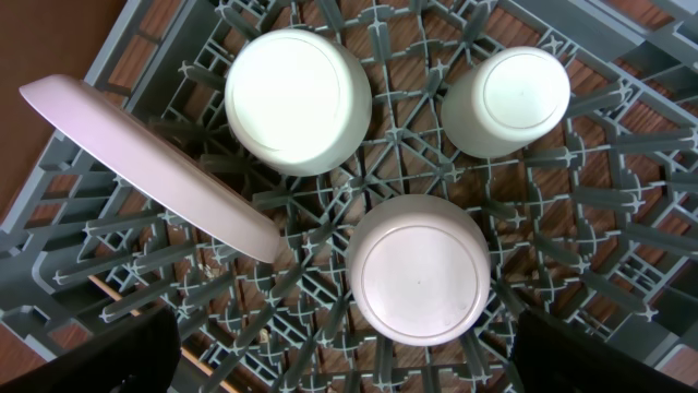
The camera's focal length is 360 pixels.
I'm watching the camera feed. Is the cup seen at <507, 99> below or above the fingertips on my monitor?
above
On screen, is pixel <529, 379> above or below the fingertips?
below
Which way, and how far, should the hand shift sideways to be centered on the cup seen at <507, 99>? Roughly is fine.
right: 10 centimetres
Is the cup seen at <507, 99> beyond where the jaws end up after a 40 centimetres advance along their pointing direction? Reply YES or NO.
NO
